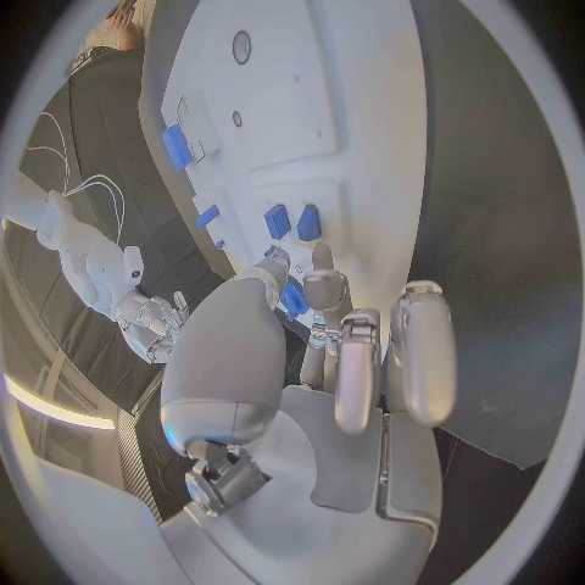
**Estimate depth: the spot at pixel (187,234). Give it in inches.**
The spot at pixel (187,234) sits about 40.4 in away.

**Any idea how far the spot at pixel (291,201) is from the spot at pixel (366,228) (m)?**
Best guess: 0.065 m.

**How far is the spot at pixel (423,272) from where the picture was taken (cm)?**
Around 9.9 cm.

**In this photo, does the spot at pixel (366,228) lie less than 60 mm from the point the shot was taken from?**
nope

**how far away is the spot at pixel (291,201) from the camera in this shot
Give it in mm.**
135 mm or so.

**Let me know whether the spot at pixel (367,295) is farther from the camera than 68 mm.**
yep

